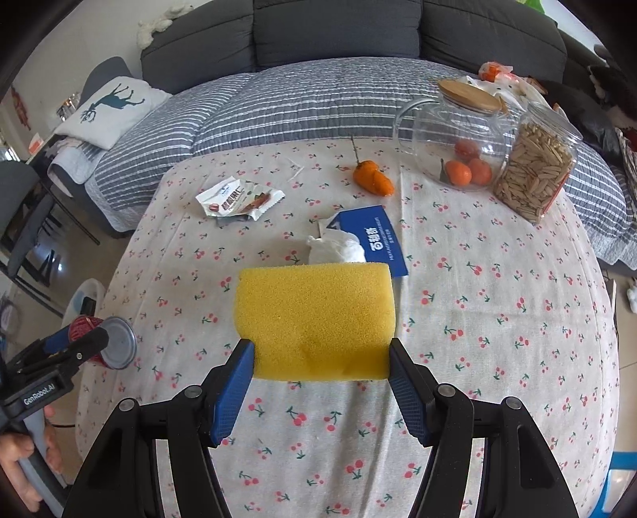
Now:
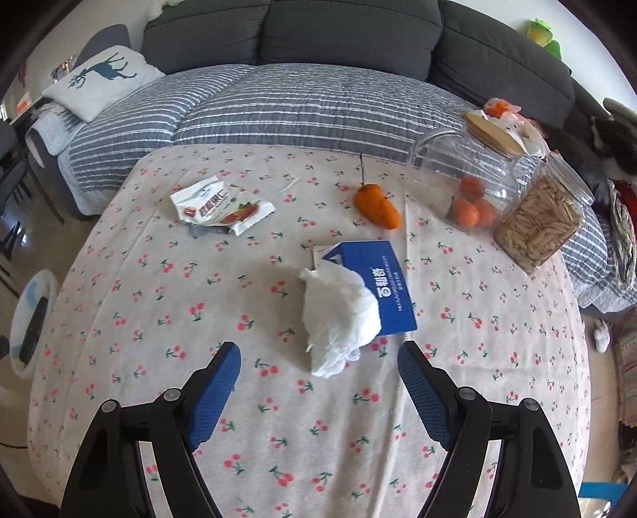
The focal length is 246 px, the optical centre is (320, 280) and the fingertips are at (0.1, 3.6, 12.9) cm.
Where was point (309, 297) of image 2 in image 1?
[312, 258]
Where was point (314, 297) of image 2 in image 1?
[316, 258]
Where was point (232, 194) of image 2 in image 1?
[248, 188]
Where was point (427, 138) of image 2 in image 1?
[405, 109]
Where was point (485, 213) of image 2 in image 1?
[479, 171]
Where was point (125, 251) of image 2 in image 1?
[163, 248]
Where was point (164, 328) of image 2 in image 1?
[200, 301]
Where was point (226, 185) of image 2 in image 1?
[242, 182]
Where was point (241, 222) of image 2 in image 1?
[257, 209]
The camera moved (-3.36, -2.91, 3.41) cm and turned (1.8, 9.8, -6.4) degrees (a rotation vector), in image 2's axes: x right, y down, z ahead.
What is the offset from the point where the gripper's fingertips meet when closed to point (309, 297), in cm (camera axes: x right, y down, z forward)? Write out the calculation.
Match in image 1: (312, 258)
Lens distortion: small
With the camera's turn undone = (312, 258) rotated by (-1.8, -9.8, 6.4) degrees = (272, 262)
Parallax in x = 272 - 309 = -37 px
Pixels from centre = 272 - 320 = -48 px
Depth = (focal length * move right - pixels from centre * move ahead) / parallax = (246 * (-3.36) - (-48) * 3.41) / (-37) = (-826.56 - (-163.68)) / (-37) = -662.88 / (-37) = 17.9 cm
Right of the camera = (x - centre x) * depth / focal length = (309 - 320) * 17.9 / 246 = -0.8 cm
Down from the camera = (y - centre y) * depth / focal length = (297 - 280) * 17.9 / 246 = 1.2 cm
Offset = (right, down, depth) - fingertips = (-0.8, 1.2, 17.9) - (0.1, 3.6, 12.9) = (-0.9, -2.4, 5.0) cm
Between the fingers? no
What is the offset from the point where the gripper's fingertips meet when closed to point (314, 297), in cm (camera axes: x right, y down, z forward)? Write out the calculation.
Match in image 1: (316, 258)
Lens distortion: small
With the camera's turn undone = (316, 258) rotated by (-1.8, -9.8, 6.4) degrees = (276, 263)
Parallax in x = 276 - 314 = -38 px
Pixels from centre = 276 - 320 = -44 px
Depth = (focal length * move right - pixels from centre * move ahead) / parallax = (246 * (-3.36) - (-44) * 3.41) / (-38) = (-826.56 - (-150.04)) / (-38) = -676.52 / (-38) = 17.8 cm
Right of the camera = (x - centre x) * depth / focal length = (314 - 320) * 17.8 / 246 = -0.4 cm
Down from the camera = (y - centre y) * depth / focal length = (297 - 280) * 17.8 / 246 = 1.2 cm
Offset = (right, down, depth) - fingertips = (-0.4, 1.2, 17.8) - (0.1, 3.6, 12.9) = (-0.5, -2.4, 4.9) cm
Between the fingers? no
